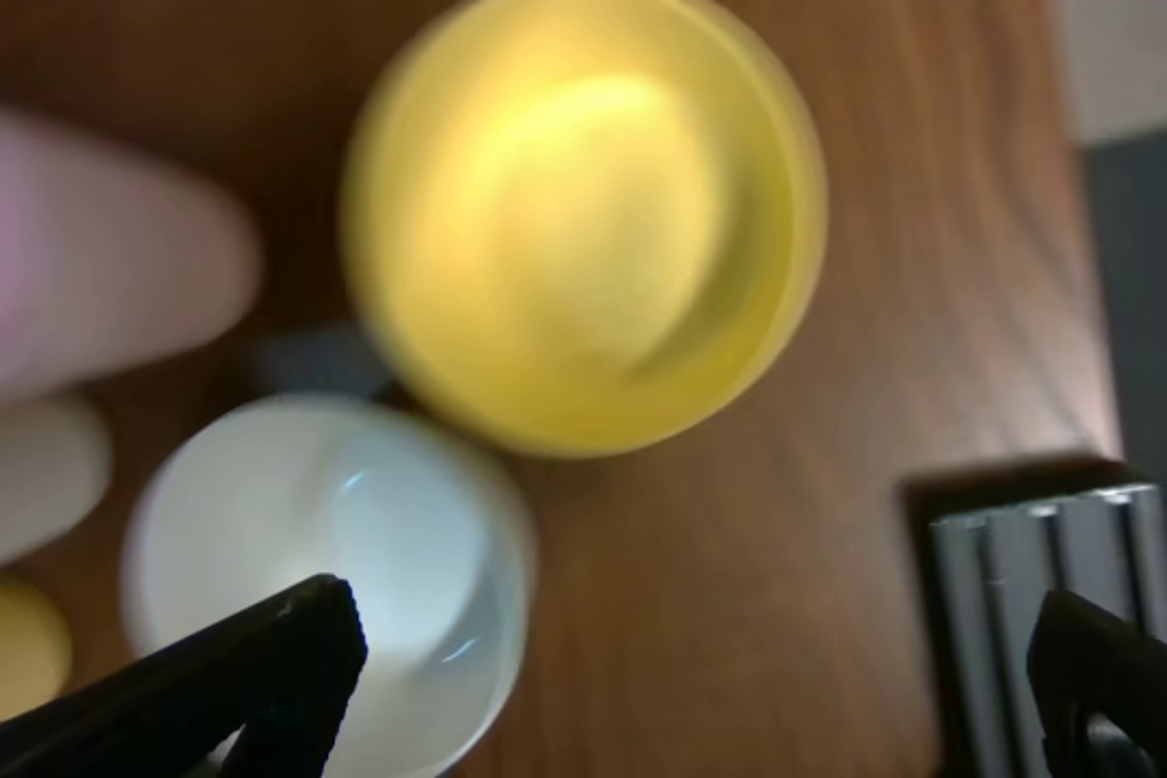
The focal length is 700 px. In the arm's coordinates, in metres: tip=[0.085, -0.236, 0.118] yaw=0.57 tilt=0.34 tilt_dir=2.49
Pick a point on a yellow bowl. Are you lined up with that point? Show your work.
Yellow bowl: pixel (588, 180)
Spot straight below the gripper: (734, 453)
Offset right in the image ≈ -0.045 m
Offset up in the image ≈ 0.084 m
Image right, in the arm's axes = (cos(yaw), sin(yaw)) = (cos(0.57), sin(0.57)) = (0.842, 0.540)
Image up, in the arm's axes = (-sin(yaw), cos(yaw)) = (-0.540, 0.842)
Move = offset right × image right + offset up × image up = -0.045 × (0.842, 0.540) + 0.084 × (-0.540, 0.842) = (-0.083, 0.046) m
Target = tip + move = (0.085, -0.236) + (-0.083, 0.046) = (0.002, -0.190) m
Length of the move = √((-0.083)² + 0.046²) = 0.095 m
Lined up (within 0.02 m)? 0.095 ≥ 0.02, so no
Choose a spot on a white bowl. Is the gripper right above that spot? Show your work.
White bowl: pixel (314, 487)
Spot straight below the gripper: (734, 453)
Offset right in the image ≈ -0.143 m
Offset up in the image ≈ -0.017 m
Image right, in the arm's axes = (cos(yaw), sin(yaw)) = (cos(0.57), sin(0.57)) = (0.842, 0.540)
Image up, in the arm's axes = (-sin(yaw), cos(yaw)) = (-0.540, 0.842)
Move = offset right × image right + offset up × image up = -0.143 × (0.842, 0.540) + (-0.017) × (-0.540, 0.842) = (-0.111, -0.092) m
Target = tip + move = (0.085, -0.236) + (-0.111, -0.092) = (-0.026, -0.328) m
Length of the move = √((-0.111)² + (-0.092)²) = 0.144 m
Lined up (within 0.02 m)? 0.144 ≥ 0.02, so no
